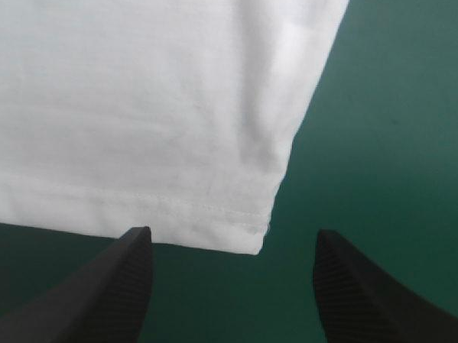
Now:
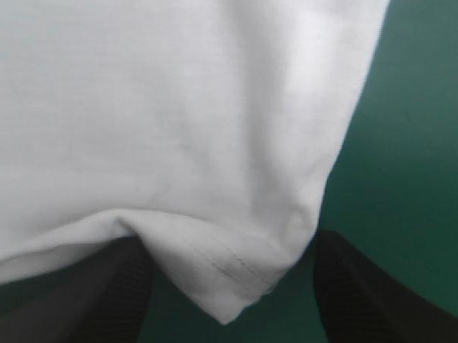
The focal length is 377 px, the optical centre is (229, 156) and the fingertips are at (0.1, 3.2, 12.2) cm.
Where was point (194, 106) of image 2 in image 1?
[208, 79]
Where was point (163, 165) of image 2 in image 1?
[180, 119]
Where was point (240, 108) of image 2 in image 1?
[239, 83]
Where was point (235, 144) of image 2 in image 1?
[233, 108]
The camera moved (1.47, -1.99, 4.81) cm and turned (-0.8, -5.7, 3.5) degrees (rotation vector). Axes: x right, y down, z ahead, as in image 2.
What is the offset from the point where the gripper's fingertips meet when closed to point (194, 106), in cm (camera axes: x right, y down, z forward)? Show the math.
Match in image 1: (208, 79)
Lens distortion: small
Without the rotation = (208, 79) rotated by (0.8, 5.7, -3.5) degrees = (241, 74)
Disparity in x = 241 − 194 = 47 px
Pixels from centre = 241 − 229 = 12 px
Depth = (focal length × move right − pixels from centre × move ahead) / disparity = (377 × 1.47 − 12 × 4.81) / 47 = (554.19 − 57.72) / 47 = 496.47 / 47 = 10.6 cm
Right of the camera = (x − centre x) × depth / focal length = (194 − 229) × 10.6 / 377 = -1.0 cm
Down from the camera = (y − centre y) × depth / focal length = (106 − 156) × 10.6 / 377 = -1.4 cm
From the fingertips = (right, down, depth) − fingertips = (-1.0, -1.4, 10.6) − (0.1, 3.2, 12.2) = (-1.1, -4.6, -1.6) cm
Would closing now pinch that exact spot? no
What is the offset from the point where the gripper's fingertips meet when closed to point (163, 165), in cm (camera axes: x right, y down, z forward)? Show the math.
Match in image 1: (180, 119)
Lens distortion: small
Without the rotation = (180, 119) rotated by (0.8, 5.7, -3.5) degrees = (215, 116)
Disparity in x = 215 − 163 = 52 px
Pixels from centre = 215 − 229 = -14 px
Depth = (focal length × move right − pixels from centre × move ahead) / disparity = (377 × 1.47 − (-14) × 4.81) / 52 = (554.19 − (-67.34)) / 52 = 621.53 / 52 = 12.0 cm
Right of the camera = (x − centre x) × depth / focal length = (163 − 229) × 12.0 / 377 = -2.1 cm
Down from the camera = (y − centre y) × depth / focal length = (165 − 156) × 12.0 / 377 = 0.3 cm
From the fingertips = (right, down, depth) − fingertips = (-2.1, 0.3, 12.0) − (0.1, 3.2, 12.2) = (-2.2, -2.9, -0.2) cm
Would closing now pinch that exact spot? no
